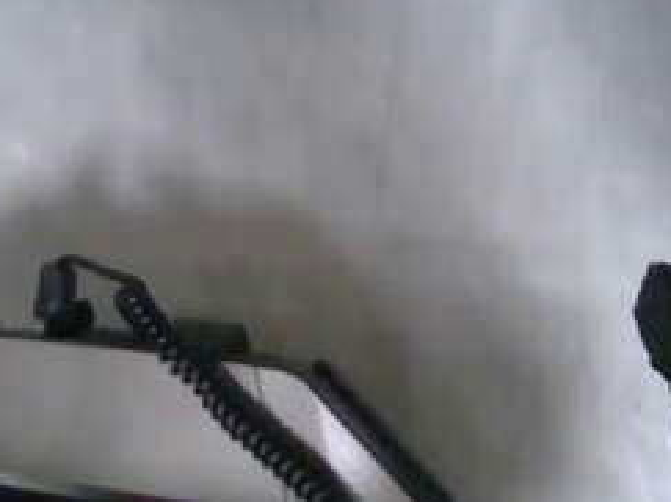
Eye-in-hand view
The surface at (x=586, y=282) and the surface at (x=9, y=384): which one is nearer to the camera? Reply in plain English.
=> Measured from the camera, the closer of the surface at (x=586, y=282) and the surface at (x=9, y=384) is the surface at (x=9, y=384).
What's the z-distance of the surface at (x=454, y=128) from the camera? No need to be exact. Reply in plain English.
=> Along the camera's viewing axis, the surface at (x=454, y=128) is 0.72 m out.
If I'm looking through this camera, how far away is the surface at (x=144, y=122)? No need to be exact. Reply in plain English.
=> The surface at (x=144, y=122) appears at a camera distance of 0.78 m.
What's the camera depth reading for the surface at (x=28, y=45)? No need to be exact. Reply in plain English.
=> The surface at (x=28, y=45) appears at a camera distance of 0.80 m.
